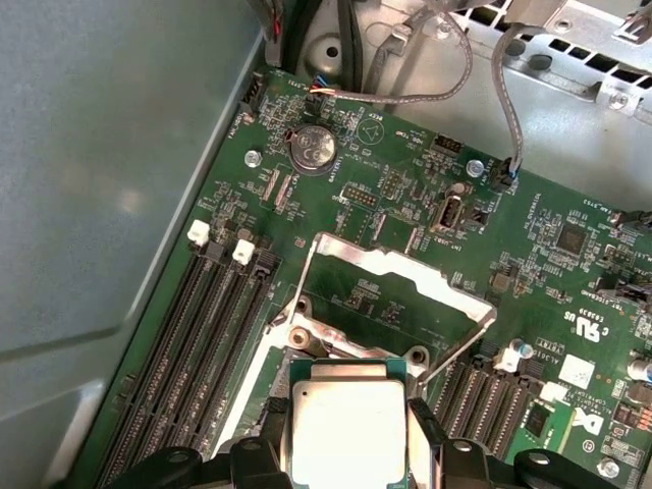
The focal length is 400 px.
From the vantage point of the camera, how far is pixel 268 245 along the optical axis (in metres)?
0.180

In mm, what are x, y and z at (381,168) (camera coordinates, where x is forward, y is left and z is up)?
(183, -25, 36)

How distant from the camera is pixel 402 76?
0.665 ft

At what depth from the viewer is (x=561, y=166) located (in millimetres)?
197

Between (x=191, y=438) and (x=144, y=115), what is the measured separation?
0.132m

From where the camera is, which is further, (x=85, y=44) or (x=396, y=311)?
(x=396, y=311)

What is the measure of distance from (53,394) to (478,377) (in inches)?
6.45

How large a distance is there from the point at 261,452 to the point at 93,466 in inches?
4.72

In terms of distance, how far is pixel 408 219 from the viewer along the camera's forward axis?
181 mm

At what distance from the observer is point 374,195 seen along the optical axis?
0.597 feet

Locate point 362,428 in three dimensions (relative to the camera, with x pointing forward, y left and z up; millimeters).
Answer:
(141, -13, -63)

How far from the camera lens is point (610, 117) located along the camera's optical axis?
0.651ft

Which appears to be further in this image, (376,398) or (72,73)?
(376,398)

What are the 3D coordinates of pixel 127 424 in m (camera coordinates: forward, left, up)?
(0.173, 0.086, -0.076)

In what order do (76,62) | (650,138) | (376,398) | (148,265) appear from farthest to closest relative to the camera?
(650,138)
(148,265)
(376,398)
(76,62)

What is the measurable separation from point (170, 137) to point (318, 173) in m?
0.064

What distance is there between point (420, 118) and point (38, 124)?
0.160m

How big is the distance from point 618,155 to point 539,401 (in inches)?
4.98

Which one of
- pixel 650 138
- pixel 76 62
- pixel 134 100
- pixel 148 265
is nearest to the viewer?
pixel 76 62

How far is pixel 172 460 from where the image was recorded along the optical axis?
99 mm

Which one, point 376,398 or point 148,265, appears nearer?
point 376,398

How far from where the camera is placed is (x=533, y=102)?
20.0cm

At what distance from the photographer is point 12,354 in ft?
0.366
